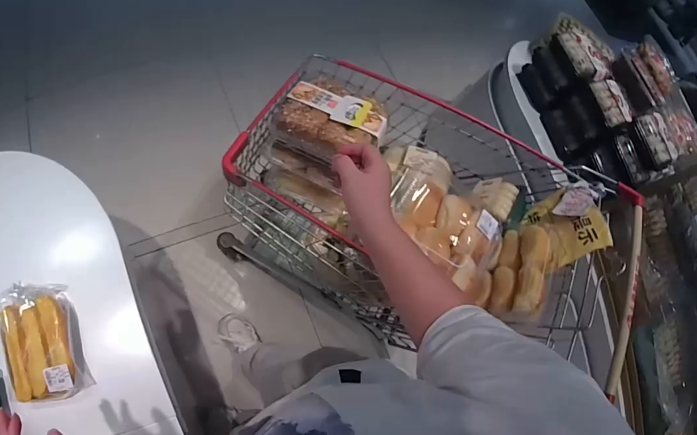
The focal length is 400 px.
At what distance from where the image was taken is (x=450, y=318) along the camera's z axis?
1.294 feet

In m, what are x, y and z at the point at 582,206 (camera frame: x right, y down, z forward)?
(0.503, -0.038, 0.759)

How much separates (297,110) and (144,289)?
76.8 cm

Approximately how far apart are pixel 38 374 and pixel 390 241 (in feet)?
1.845

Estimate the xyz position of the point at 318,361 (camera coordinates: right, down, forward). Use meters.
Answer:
(-0.046, 0.227, 0.608)

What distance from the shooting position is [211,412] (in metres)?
1.135

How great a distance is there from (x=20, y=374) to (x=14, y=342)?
54mm

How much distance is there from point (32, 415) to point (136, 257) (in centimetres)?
74.7

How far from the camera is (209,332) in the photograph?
1.210 m

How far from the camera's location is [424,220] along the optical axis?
0.711 meters

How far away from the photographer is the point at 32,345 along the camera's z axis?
45.8 cm

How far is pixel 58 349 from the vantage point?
0.479m

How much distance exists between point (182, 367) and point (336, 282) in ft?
2.062

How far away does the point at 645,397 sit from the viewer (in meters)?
0.905

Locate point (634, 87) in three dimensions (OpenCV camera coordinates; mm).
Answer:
(1504, -726, 1633)

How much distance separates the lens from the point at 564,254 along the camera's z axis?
2.389 ft

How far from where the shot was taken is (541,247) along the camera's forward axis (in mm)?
707
